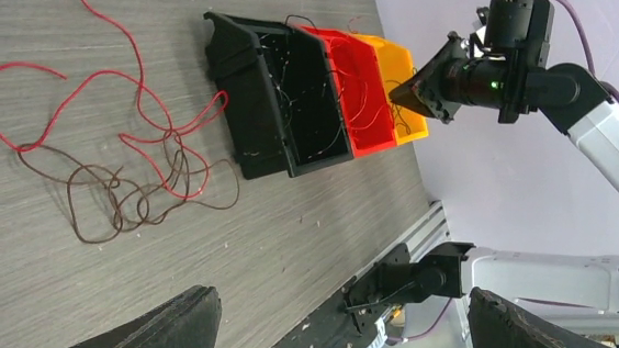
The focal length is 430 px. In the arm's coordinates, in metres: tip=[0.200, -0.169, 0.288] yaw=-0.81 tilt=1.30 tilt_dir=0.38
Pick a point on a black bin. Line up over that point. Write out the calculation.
Black bin: at (261, 75)
Going straight down, the gripper lands at: (38, 316)
Offset right in the picture ≈ 0.125 m
Offset up in the picture ≈ 0.233 m
Picture right, in the arm's axes = (cos(yaw), sin(yaw)) = (cos(-0.81), sin(-0.81)) = (0.689, -0.724)
Picture up, in the arm's axes = (-sin(yaw), cos(yaw)) = (0.724, 0.689)
Move = offset right * picture right + offset up * picture up = 0.125 * (0.689, -0.724) + 0.233 * (0.724, 0.689) = (0.255, 0.070) m
Goal = tip + move = (0.200, -0.169) + (0.255, 0.070) = (0.455, -0.099) m
Distance to move = sqrt(0.255^2 + 0.070^2) = 0.264 m
Lined up to begin with (within 0.02 m)? 0.264 >= 0.02, so no
